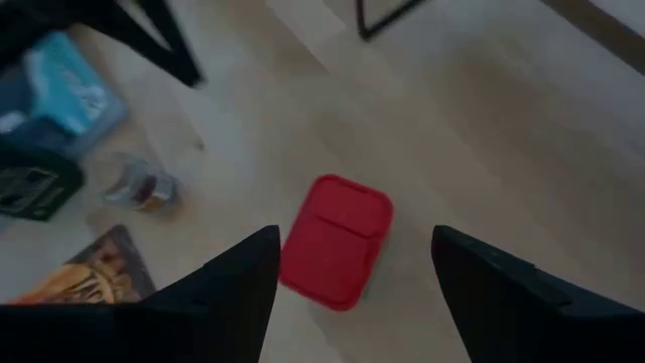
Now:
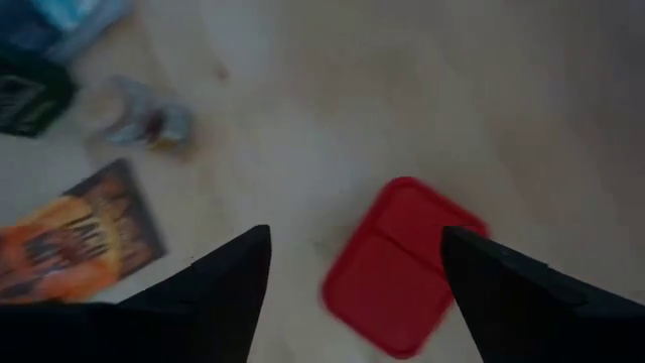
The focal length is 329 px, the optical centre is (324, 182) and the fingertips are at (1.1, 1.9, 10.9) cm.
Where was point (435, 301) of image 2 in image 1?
[362, 257]
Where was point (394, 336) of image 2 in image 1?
[333, 291]
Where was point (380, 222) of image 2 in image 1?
[312, 206]
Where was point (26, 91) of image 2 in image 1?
[43, 179]
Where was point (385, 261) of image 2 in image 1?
[319, 234]
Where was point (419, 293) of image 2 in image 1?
[348, 253]
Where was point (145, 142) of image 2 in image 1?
[138, 202]
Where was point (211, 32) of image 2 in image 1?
[190, 118]
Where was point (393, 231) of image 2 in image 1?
[322, 211]
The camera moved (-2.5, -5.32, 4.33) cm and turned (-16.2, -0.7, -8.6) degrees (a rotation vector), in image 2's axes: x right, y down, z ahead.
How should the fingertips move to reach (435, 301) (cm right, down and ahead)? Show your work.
In image 1: (362, 257)
Lens distortion: small
Without the rotation = (362, 257) rotated by (16.2, 0.7, 8.6) degrees = (361, 168)
Disparity in y = 168 - 301 = -133 px
Pixels from centre = 168 - 182 = -14 px
Depth = (focal length * move down - pixels from centre * move ahead) / disparity = (329 * (-5.32) - (-14) * 4.33) / (-133) = (-1750.28 - (-60.62)) / (-133) = -1689.66 / (-133) = 12.7 cm
Right of the camera = (x - centre x) * depth / focal length = (435 - 324) * 12.7 / 329 = 4.3 cm
Down from the camera = (y - centre y) * depth / focal length = (301 - 182) * 12.7 / 329 = 4.6 cm
Offset = (right, down, depth) - fingertips = (4.3, 4.6, 12.7) - (1.1, 1.9, 10.9) = (3.2, 2.7, 1.8) cm
Would the fingertips close on that exact spot? no
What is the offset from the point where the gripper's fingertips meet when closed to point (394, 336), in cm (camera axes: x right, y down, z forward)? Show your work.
In image 1: (333, 291)
Lens distortion: small
Without the rotation = (333, 291) rotated by (16.2, 0.7, 8.6) degrees = (328, 195)
Disparity in y = 195 - 336 = -141 px
Pixels from centre = 195 - 182 = 13 px
Depth = (focal length * move down - pixels from centre * move ahead) / disparity = (329 * (-5.32) - 13 * 4.33) / (-141) = (-1750.28 - 56.29) / (-141) = -1806.57 / (-141) = 12.8 cm
Right of the camera = (x - centre x) * depth / focal length = (394 - 324) * 12.8 / 329 = 2.7 cm
Down from the camera = (y - centre y) * depth / focal length = (336 - 182) * 12.8 / 329 = 6.0 cm
Offset = (right, down, depth) - fingertips = (2.7, 6.0, 12.8) - (1.1, 1.9, 10.9) = (1.6, 4.1, 1.9) cm
Would the fingertips close on that exact spot? no
